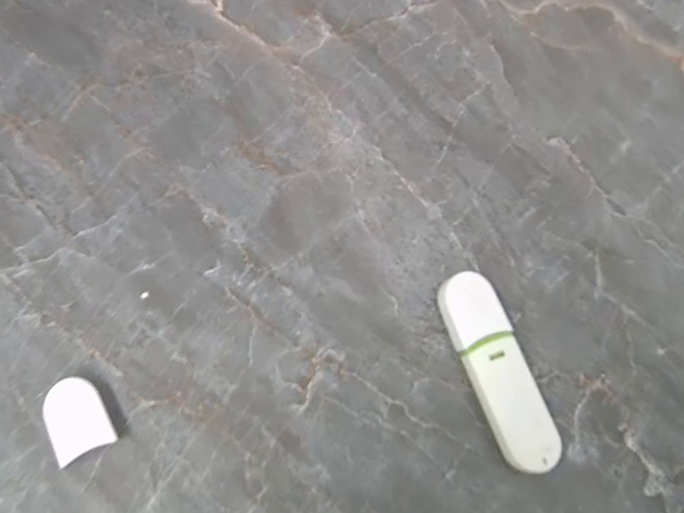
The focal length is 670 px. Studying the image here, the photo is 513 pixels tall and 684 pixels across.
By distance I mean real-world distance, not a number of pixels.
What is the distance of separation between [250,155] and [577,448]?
136 mm

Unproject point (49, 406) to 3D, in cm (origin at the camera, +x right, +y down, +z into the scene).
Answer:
(-8.5, 4.1, 17.9)

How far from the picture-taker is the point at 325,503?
205 millimetres

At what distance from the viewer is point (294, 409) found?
21.0 centimetres

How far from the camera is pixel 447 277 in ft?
0.789

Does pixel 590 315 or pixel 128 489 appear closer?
pixel 128 489

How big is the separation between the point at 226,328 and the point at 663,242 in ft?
0.518

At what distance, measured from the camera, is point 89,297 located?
7.80 inches

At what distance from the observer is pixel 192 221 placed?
0.216 m

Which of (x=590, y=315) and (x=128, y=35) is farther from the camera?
(x=590, y=315)

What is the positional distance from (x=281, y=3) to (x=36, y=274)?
0.131 metres

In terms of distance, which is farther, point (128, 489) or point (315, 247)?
point (315, 247)

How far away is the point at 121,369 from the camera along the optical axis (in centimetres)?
19.5

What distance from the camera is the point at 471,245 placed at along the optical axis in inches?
9.72

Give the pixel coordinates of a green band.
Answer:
(489, 344)

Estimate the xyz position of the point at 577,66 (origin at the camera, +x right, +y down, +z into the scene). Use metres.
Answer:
(0.082, -0.066, 0.283)

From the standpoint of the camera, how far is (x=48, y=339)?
190 mm

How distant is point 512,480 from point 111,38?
0.190 m
